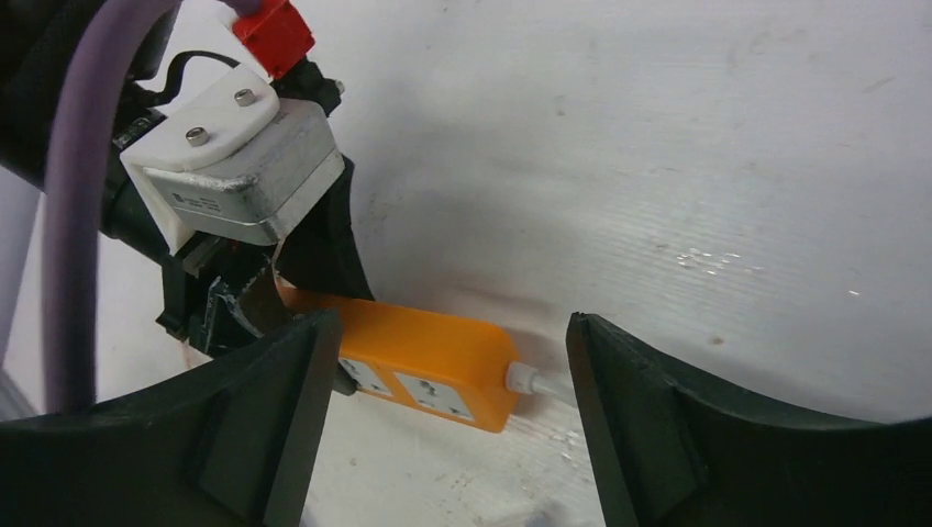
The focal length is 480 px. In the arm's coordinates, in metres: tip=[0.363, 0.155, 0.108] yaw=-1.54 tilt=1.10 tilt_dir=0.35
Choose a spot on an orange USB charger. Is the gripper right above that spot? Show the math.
Orange USB charger: at (425, 359)
Going straight down, the gripper lands at: (563, 323)
Error right in the image ≈ -0.045 m
Error up in the image ≈ -0.016 m
Image right, in the arm's axes = (cos(yaw), sin(yaw)) = (cos(-1.54), sin(-1.54)) = (0.031, -1.000)
Image up, in the arm's axes = (-sin(yaw), cos(yaw)) = (1.000, 0.031)
Move = error right × image right + error up × image up = -0.045 × (0.031, -1.000) + (-0.016) × (1.000, 0.031) = (-0.017, 0.045) m
Goal = tip + move = (0.363, 0.155) + (-0.017, 0.045) = (0.346, 0.200) m
Distance to move = √((-0.017)² + 0.045²) = 0.048 m
Lined up (within 0.02 m)? 0.048 ≥ 0.02, so no
